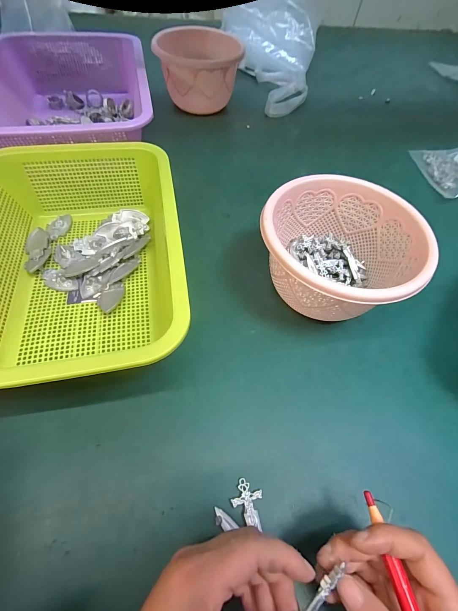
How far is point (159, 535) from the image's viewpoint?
0.195m

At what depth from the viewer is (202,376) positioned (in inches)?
10.18

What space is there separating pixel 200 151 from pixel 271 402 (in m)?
0.412

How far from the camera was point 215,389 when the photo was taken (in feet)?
0.829

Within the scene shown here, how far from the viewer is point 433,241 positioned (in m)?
0.239

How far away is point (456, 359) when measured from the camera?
0.279 meters

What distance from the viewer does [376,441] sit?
0.779 ft

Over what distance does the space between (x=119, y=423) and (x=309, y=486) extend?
0.522 ft

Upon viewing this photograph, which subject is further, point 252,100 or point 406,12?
point 406,12

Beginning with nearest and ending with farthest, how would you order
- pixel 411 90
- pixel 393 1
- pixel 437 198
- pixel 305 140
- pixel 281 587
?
pixel 281 587 → pixel 437 198 → pixel 305 140 → pixel 411 90 → pixel 393 1

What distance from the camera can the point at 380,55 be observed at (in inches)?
26.99

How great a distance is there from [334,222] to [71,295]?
0.979 ft

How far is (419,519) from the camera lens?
20.9 centimetres

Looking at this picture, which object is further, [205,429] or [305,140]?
[305,140]

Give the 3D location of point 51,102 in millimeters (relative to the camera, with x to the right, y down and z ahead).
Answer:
(-302, -346, 478)

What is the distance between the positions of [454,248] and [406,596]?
0.368 m

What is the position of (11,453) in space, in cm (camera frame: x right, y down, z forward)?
(-16.8, 11.4, 21.6)

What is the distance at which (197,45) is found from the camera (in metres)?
0.495

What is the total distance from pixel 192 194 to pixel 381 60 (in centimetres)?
66.4

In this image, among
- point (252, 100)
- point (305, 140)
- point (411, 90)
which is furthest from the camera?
point (411, 90)

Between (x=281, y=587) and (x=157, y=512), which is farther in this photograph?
(x=157, y=512)

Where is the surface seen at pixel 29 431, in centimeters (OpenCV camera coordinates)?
(-16.0, 10.1, 22.5)

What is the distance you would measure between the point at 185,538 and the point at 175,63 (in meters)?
0.591
